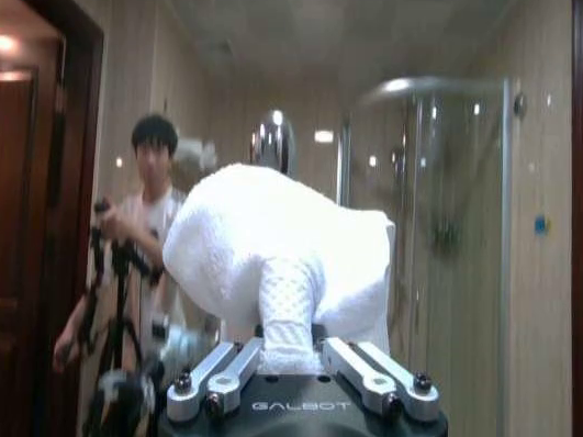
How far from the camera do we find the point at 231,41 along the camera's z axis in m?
2.298

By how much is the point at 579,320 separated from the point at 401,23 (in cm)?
143.1

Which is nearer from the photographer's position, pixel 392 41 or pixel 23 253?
pixel 23 253

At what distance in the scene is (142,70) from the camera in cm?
185.0

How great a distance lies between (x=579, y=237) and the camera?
1364mm

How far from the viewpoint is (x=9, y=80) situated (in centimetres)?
176.6

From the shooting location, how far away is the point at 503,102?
192.1cm

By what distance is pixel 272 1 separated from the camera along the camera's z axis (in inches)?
77.59

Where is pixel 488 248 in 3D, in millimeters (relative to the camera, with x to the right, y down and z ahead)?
(1056, 120, 1941)

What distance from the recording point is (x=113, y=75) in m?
1.862

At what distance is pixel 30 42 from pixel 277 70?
152.3 cm

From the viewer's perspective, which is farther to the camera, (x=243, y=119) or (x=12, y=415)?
(x=243, y=119)

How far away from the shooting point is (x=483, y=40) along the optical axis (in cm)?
221.9

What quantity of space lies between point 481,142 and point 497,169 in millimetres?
141

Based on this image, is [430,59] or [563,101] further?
[430,59]

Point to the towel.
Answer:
(273, 257)

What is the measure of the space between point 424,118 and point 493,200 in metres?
0.498

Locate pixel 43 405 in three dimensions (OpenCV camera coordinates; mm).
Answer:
(-1184, 673, 1633)
